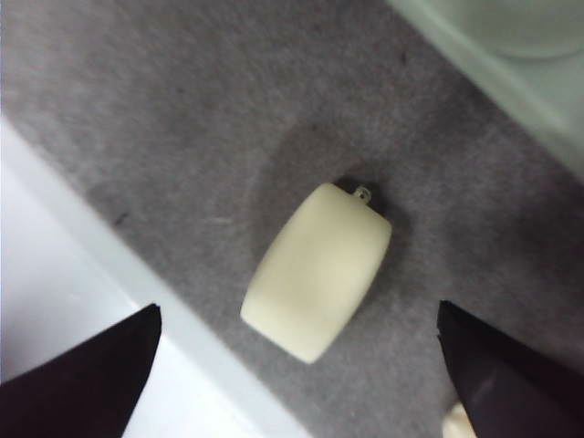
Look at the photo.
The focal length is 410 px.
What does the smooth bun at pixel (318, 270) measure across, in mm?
about 39 mm
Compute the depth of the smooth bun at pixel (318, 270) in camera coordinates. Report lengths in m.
about 0.144 m
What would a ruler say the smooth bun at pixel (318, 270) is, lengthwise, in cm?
about 6.9 cm
